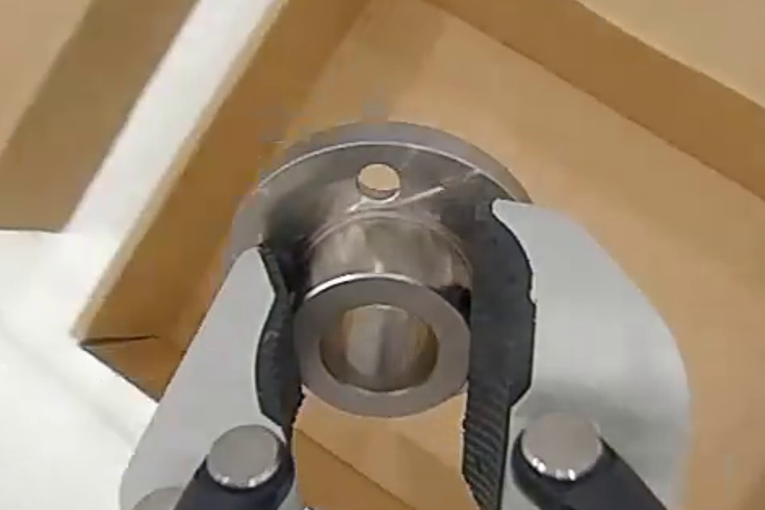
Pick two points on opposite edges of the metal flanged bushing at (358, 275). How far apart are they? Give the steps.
Physical size ≈ 5.0 cm
Endpoints: (319, 397), (408, 126)
Size in pixels = √((408 - 319)² + (397 - 126)²) = 285 px
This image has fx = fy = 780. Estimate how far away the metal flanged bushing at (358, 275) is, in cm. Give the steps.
Depth = focal length × physical size / size in pixels = 780 × 5.0 / 285 = 13.7 cm
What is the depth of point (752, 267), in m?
0.342
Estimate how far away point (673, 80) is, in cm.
30.2
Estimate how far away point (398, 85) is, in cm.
36.4
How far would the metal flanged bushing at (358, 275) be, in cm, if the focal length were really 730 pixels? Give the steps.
Depth = focal length × physical size / size in pixels = 730 × 5.0 / 285 = 12.8 cm
